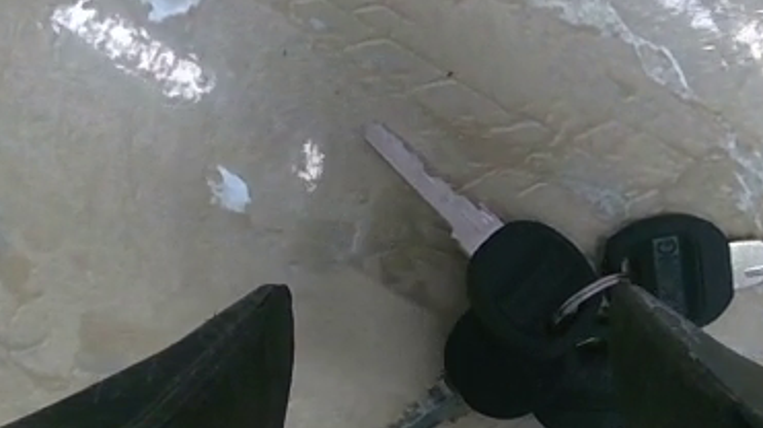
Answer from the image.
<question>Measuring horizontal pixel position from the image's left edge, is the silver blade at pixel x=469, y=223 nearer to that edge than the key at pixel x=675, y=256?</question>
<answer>yes</answer>
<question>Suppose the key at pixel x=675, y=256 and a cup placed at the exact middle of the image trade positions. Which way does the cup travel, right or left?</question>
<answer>right</answer>
